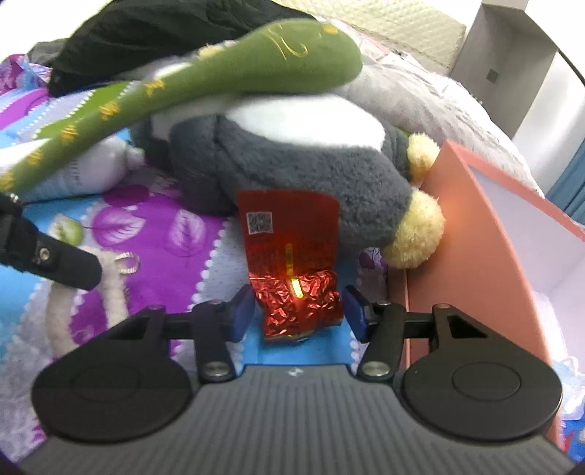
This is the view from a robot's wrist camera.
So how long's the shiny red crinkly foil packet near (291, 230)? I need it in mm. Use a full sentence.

Judging from the image, the shiny red crinkly foil packet near (291, 230) is about 81 millimeters long.

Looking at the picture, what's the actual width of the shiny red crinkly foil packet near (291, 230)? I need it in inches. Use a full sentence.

To grasp the shiny red crinkly foil packet near (291, 230), the gripper must open about 1.9 inches.

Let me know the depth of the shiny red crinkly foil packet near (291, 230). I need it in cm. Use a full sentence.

The range from the camera to the shiny red crinkly foil packet near (291, 230) is 15.0 centimeters.

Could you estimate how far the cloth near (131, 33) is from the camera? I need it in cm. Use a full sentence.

In this image, the depth of the cloth near (131, 33) is roughly 29.0 centimeters.

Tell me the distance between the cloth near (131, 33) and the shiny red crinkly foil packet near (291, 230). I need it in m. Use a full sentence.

The segment joining the cloth near (131, 33) and the shiny red crinkly foil packet near (291, 230) has a length of 0.429 meters.

